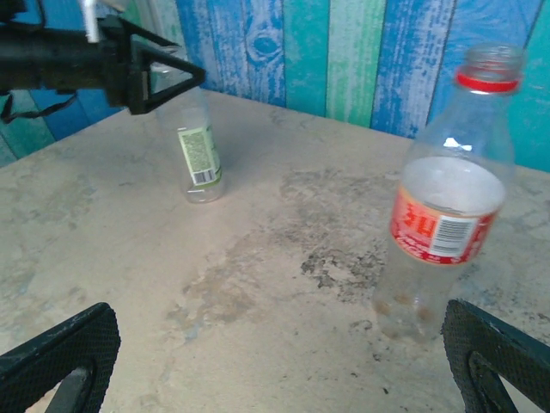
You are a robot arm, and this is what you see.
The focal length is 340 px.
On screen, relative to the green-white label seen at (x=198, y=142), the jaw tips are lower.
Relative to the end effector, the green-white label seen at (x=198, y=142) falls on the left.
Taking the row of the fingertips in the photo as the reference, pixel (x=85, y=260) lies above it.
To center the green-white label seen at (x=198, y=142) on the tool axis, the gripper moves 10.2 cm left and 5.2 cm down.
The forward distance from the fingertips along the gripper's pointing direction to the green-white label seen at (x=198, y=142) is 33.4 cm.
